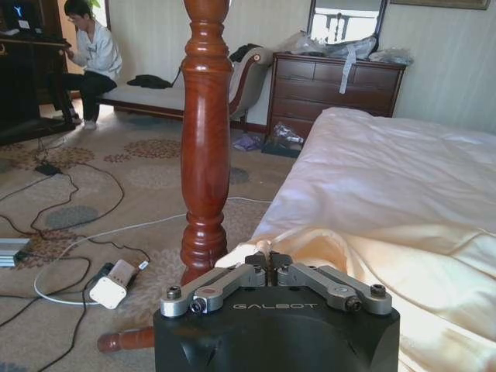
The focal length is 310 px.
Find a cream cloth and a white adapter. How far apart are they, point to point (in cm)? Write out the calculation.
Cream cloth: at (436, 269), depth ≈ 24.8 cm
White adapter: at (109, 291), depth ≈ 103.3 cm
Offset across the image ≈ 68.8 cm
Depth offset = 103.3 - 24.8 = 78.5 cm
Straight-line distance = √(offset across the image² + depth offset²) = √(68.8² + 78.5²) = 104.4 cm
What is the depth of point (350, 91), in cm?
279.5
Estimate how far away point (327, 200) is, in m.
0.549
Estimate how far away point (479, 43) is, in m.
2.793
